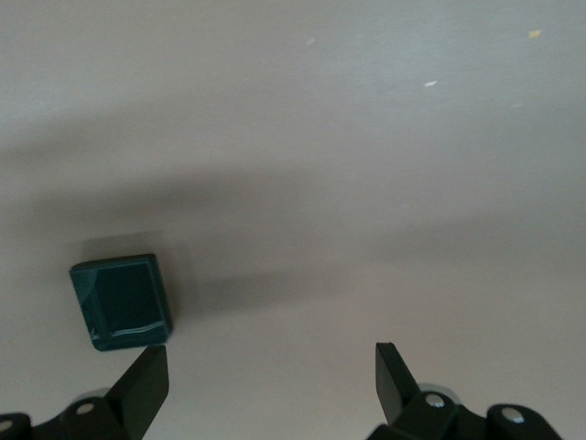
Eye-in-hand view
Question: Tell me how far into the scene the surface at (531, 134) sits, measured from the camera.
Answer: approximately 281 millimetres

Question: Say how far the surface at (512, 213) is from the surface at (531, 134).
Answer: approximately 65 millimetres

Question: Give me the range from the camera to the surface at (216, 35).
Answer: approximately 264 millimetres

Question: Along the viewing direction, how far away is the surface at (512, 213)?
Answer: approximately 298 millimetres

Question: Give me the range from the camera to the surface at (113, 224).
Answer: approximately 302 millimetres

